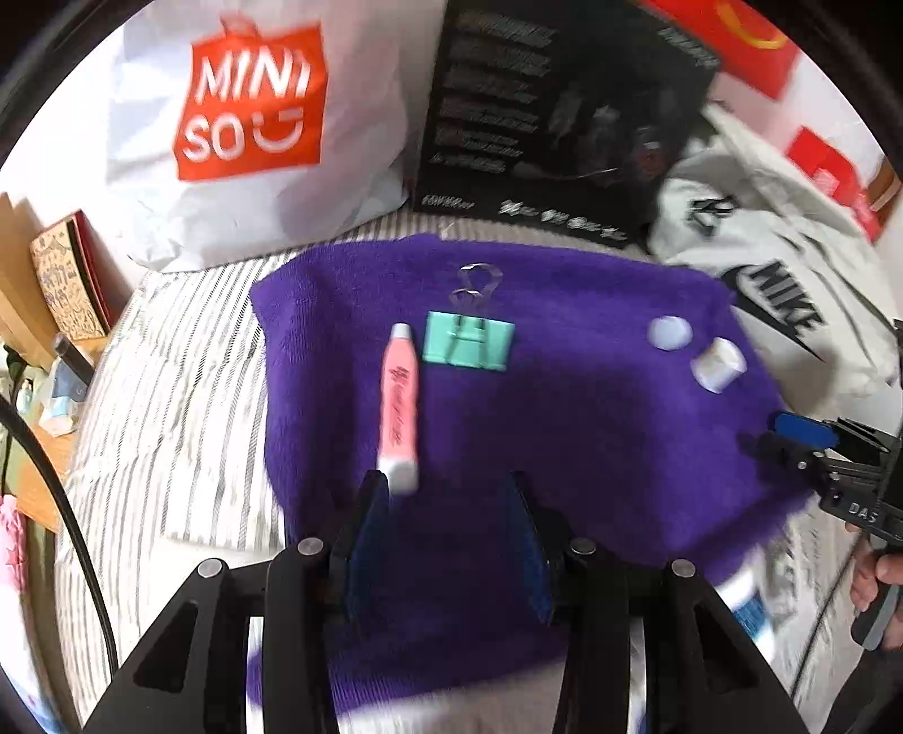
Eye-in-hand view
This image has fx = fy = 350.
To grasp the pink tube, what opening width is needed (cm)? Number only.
1.7
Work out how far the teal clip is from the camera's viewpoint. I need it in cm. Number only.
17.6
